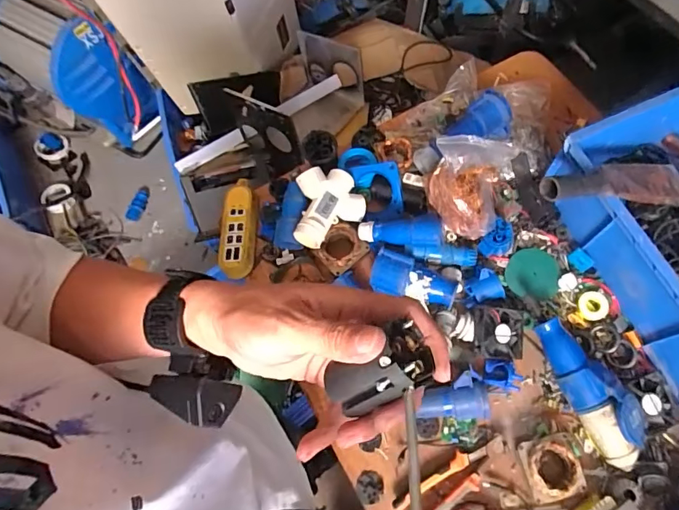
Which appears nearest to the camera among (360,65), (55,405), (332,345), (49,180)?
(332,345)

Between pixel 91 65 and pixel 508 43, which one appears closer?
pixel 508 43

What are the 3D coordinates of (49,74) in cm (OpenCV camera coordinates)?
(-90.6, -57.5, 149.0)

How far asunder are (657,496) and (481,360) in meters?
0.309

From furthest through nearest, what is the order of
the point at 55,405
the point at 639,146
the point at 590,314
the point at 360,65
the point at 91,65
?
the point at 91,65
the point at 360,65
the point at 639,146
the point at 590,314
the point at 55,405

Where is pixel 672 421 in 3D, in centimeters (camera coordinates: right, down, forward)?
(51.2, 25.4, 66.8)

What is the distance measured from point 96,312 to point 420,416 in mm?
517

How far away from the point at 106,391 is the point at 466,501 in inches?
22.25

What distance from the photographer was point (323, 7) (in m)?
1.497

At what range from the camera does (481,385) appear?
27.37 inches

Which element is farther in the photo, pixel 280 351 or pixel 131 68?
pixel 131 68

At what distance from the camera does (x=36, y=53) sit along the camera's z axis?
143.2cm

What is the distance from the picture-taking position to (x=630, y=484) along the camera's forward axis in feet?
2.148

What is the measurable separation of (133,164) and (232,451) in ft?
5.402

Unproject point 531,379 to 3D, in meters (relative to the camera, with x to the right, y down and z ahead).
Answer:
(0.322, 0.205, 0.744)

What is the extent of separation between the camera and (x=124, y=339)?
1.162ft

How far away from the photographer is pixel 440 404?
708 mm

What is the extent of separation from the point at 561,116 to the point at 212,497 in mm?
916

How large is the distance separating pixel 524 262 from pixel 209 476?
0.614m

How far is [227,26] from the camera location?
1.120 m

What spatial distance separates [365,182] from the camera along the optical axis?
0.857 metres

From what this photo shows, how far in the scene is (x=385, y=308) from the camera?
26.7cm

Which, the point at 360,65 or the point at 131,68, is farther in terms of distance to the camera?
the point at 131,68
